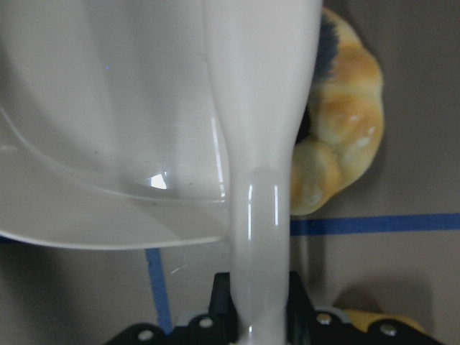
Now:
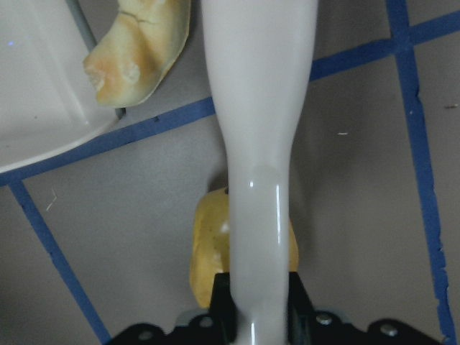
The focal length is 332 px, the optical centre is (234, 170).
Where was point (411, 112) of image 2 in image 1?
out of view
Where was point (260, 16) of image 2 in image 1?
out of view
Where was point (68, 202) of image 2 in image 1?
[197, 273]
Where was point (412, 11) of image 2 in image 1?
out of view
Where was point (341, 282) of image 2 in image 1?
out of view
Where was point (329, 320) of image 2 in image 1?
on the gripper
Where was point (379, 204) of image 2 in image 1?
out of view
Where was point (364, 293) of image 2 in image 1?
out of view
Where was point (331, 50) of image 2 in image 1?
out of view
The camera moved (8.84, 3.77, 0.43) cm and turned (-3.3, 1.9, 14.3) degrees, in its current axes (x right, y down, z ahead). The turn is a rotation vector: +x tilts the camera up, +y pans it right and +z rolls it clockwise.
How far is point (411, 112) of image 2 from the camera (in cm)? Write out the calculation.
Match in image 1: out of view, so can't triangulate
Depth ≈ 18.5 cm
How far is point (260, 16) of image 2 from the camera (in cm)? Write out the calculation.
Match in image 1: out of view, so can't triangulate
Depth ≈ 11.8 cm
